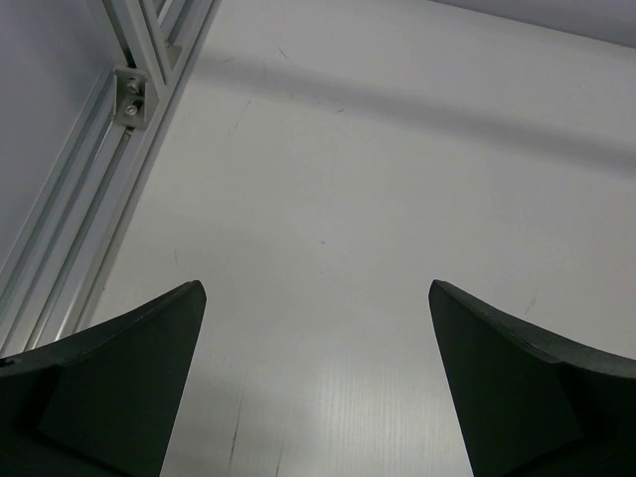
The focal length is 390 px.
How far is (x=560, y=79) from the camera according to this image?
0.571m

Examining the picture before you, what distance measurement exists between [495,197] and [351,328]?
0.807ft

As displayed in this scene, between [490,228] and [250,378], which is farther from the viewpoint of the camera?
[490,228]

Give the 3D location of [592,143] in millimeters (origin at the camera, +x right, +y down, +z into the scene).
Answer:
(375, -139, 530)

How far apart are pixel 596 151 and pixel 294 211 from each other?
0.426 meters

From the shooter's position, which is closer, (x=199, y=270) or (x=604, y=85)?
(x=199, y=270)

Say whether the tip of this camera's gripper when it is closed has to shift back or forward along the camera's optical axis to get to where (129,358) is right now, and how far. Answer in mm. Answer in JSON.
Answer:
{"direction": "back", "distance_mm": 56}

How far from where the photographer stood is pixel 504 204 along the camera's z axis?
47.1 cm

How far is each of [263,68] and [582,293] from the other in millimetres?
473

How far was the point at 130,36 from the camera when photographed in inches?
13.43

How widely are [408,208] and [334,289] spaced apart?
0.134 meters

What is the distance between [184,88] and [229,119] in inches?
2.75

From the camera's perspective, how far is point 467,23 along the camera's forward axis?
593mm

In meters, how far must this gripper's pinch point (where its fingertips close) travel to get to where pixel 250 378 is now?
0.242

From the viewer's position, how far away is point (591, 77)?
583 mm

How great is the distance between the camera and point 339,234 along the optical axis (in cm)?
42.7

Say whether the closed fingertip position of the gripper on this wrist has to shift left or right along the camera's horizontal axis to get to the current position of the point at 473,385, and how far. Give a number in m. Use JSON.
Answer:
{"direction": "right", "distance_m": 0.045}

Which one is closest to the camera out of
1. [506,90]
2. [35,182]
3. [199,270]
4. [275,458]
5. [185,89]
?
[275,458]

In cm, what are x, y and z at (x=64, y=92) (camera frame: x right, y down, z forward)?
(-29.9, -17.7, 45.0)

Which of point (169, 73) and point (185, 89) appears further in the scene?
point (185, 89)

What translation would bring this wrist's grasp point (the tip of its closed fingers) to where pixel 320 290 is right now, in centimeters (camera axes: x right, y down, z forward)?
(0.2, 3.0, 25.0)

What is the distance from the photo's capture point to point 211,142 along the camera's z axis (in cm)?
45.0

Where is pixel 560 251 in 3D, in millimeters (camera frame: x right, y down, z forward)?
(284, 8, 455)

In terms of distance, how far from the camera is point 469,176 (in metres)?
0.480

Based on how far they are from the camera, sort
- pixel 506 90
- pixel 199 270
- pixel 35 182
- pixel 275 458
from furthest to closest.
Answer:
pixel 506 90 → pixel 35 182 → pixel 199 270 → pixel 275 458

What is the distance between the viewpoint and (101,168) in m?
0.379
